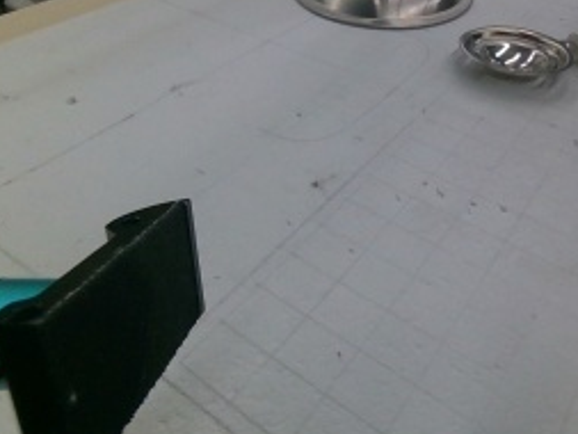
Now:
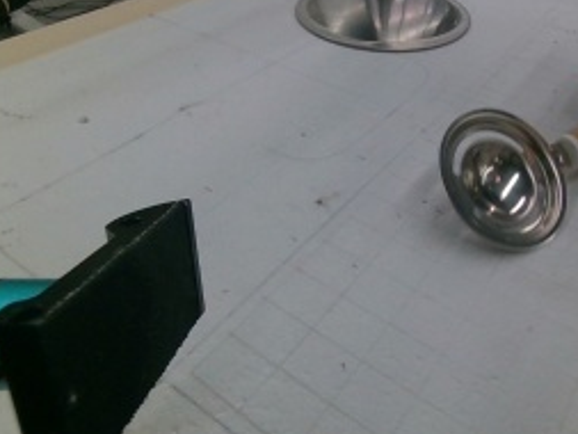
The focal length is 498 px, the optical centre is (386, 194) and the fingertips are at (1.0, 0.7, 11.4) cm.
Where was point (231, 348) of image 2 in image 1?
[222, 336]
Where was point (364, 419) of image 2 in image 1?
[360, 410]
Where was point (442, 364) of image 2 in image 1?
[442, 352]
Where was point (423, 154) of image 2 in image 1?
[424, 134]
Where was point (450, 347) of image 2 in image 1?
[450, 335]
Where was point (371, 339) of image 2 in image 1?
[368, 326]
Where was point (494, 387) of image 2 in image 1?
[497, 376]
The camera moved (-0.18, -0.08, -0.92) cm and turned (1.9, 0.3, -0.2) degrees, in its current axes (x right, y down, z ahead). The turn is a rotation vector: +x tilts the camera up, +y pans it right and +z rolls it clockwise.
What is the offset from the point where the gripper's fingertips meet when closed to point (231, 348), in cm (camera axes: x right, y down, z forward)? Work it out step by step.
In image 1: (222, 336)
Lens distortion: small
With the camera's turn undone = (222, 336) rotated by (-1.9, -0.3, 0.2) degrees = (217, 354)
Parallax in x = 217 − 231 = -14 px
Pixels from centre = 217 − 386 = -169 px
Depth = (focal length × move right − pixels from centre × move ahead) ÷ parallax = (498 × (-0.18) − (-169) × (-0.92)) ÷ (-14) = (-89.64 − 155.48) ÷ (-14) = -245.12 ÷ (-14) = 17.5 cm
Right of the camera = (x − centre x) × depth ÷ focal length = (231 − 386) × 17.5 ÷ 498 = -5.4 cm
Down from the camera = (y − centre y) × depth ÷ focal length = (348 − 194) × 17.5 ÷ 498 = 5.4 cm
Offset = (right, down, depth) − fingertips = (-5.4, 5.4, 17.5) − (1.0, 0.7, 11.4) = (-6.4, 4.7, 6.1) cm
Would closing now pinch that exact spot? no
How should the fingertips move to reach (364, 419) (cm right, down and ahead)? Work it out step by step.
In image 1: (360, 410)
Lens distortion: small
With the camera's turn undone = (360, 410) rotated by (-1.9, -0.3, 0.2) degrees = (356, 430)
Parallax in y = 430 − 419 = 11 px
Pixels from centre = 430 − 194 = 236 px
Depth = (focal length × move down − pixels from centre × move ahead) ÷ parallax = (498 × (-0.08) − 236 × (-0.92)) ÷ 11 = (-39.84 − (-217.12)) ÷ 11 = 177.28 ÷ 11 = 16.1 cm
Right of the camera = (x − centre x) × depth ÷ focal length = (364 − 386) × 16.1 ÷ 498 = -0.7 cm
Down from the camera = (y − centre y) × depth ÷ focal length = (419 − 194) × 16.1 ÷ 498 = 7.3 cm
Offset = (right, down, depth) − fingertips = (-0.7, 7.3, 16.1) − (1.0, 0.7, 11.4) = (-1.7, 6.6, 4.7) cm
Would closing now pinch that exact spot? no
